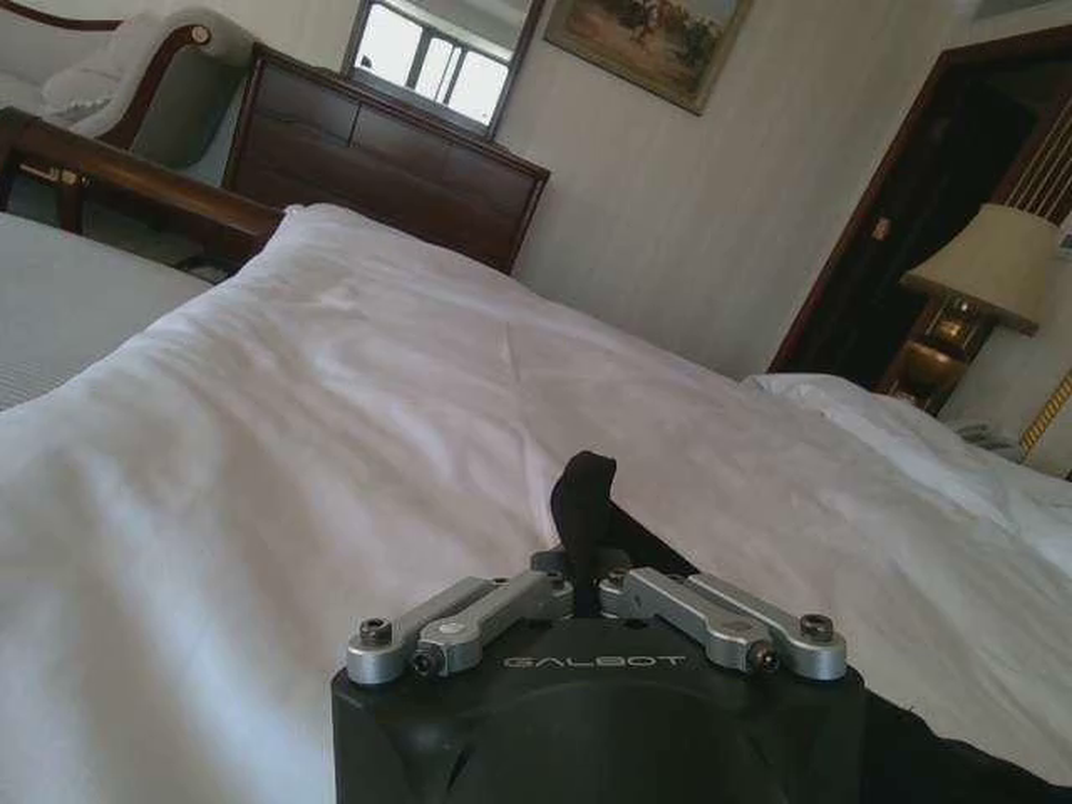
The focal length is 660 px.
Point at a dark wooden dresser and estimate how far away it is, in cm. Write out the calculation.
Location: (319, 141)
Opposite edges: (241, 116), (527, 230)
Span in the image = √((527 - 241)² + (230 - 116)²) = 308 px
Actual span ≈ 113.3 cm
Distance = focal length · actual span / span in the image = 660 · 113.3 / 308 = 242.8 cm
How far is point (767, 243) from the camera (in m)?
3.33
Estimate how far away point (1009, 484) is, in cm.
115.9
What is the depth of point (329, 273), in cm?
79.2
